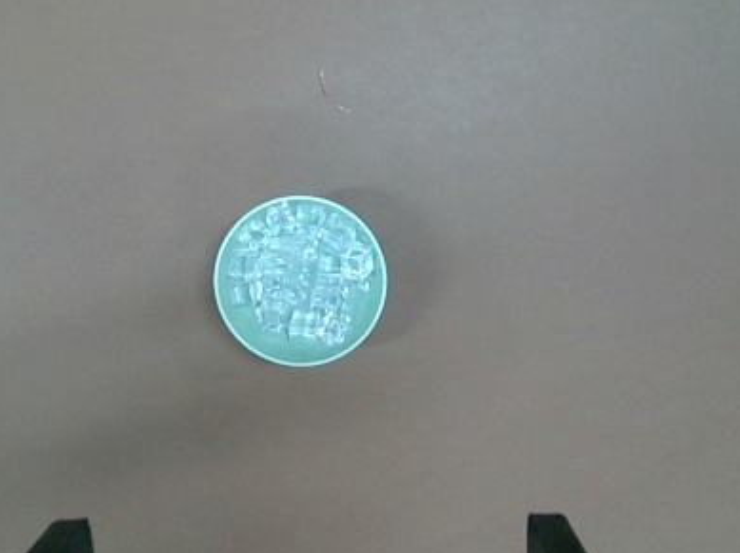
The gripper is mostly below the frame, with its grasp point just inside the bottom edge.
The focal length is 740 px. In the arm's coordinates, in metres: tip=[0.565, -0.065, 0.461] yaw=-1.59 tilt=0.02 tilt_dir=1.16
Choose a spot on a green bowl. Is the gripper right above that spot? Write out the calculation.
Green bowl: at (290, 352)
Where the gripper would land: (350, 278)
Gap right in the image: about -0.049 m
Gap up in the image: about -0.058 m
Image right, in the arm's axes = (cos(yaw), sin(yaw)) = (cos(-1.59), sin(-1.59)) = (-0.019, -1.000)
Image up, in the arm's axes = (-sin(yaw), cos(yaw)) = (1.000, -0.019)
Move = gap right * image right + gap up * image up = -0.049 * (-0.019, -1.000) + (-0.058) * (1.000, -0.019) = (-0.057, 0.050) m
Goal = tip + move = (0.565, -0.065) + (-0.057, 0.050) = (0.508, -0.015) m
Length of the move = sqrt((-0.057)^2 + 0.050^2) = 0.076 m
Lined up (within 0.02 m)? 0.076 >= 0.02, so no
